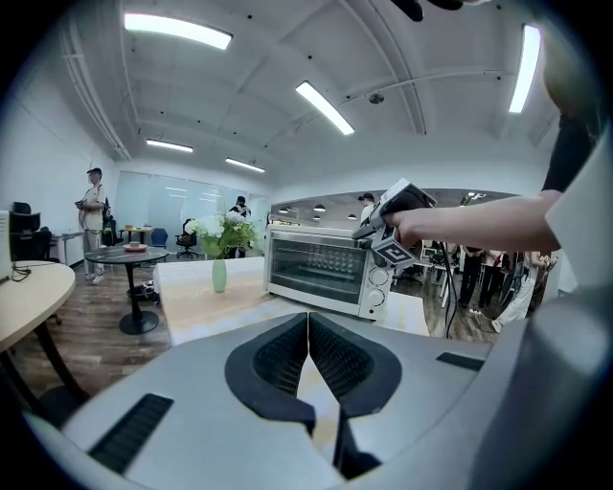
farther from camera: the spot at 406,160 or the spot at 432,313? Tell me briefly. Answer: Looks like the spot at 406,160.
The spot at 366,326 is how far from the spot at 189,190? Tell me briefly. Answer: Looks like 6.4 meters.
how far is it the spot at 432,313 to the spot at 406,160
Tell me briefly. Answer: roughly 3.9 meters
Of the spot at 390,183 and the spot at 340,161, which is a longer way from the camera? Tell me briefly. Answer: Looks like the spot at 340,161.
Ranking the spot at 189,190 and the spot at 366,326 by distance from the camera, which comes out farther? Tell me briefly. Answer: The spot at 189,190 lies farther out.
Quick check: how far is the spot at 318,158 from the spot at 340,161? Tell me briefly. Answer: They're about 1.0 meters apart.
